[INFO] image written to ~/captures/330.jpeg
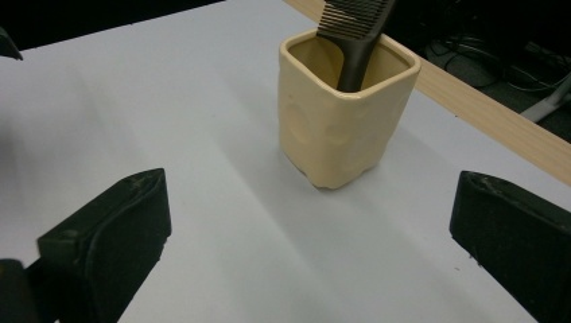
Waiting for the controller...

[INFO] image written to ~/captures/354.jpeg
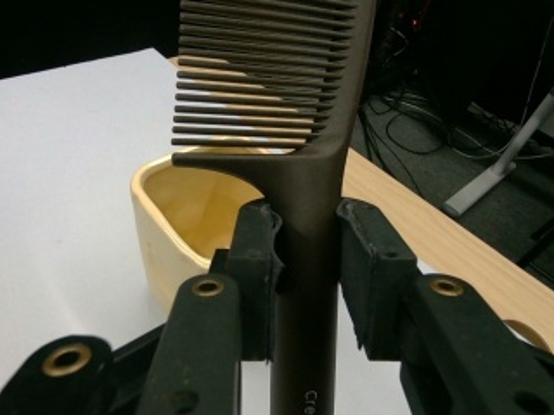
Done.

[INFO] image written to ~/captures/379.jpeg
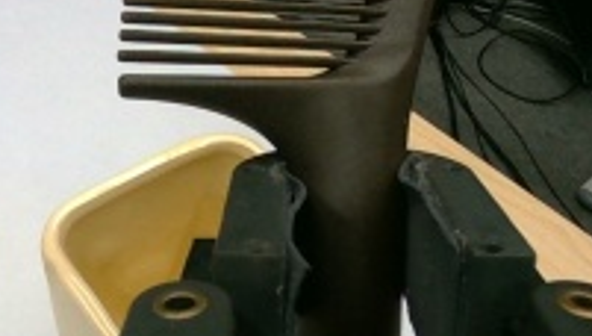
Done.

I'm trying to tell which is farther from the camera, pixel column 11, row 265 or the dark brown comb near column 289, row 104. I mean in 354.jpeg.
pixel column 11, row 265
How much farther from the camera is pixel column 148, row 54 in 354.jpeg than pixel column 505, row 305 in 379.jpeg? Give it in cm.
43.1 cm
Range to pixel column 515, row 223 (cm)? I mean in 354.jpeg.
134.9 cm
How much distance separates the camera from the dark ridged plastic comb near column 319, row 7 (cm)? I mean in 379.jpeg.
9.2 cm
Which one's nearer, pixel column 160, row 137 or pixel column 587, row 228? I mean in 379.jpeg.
pixel column 160, row 137
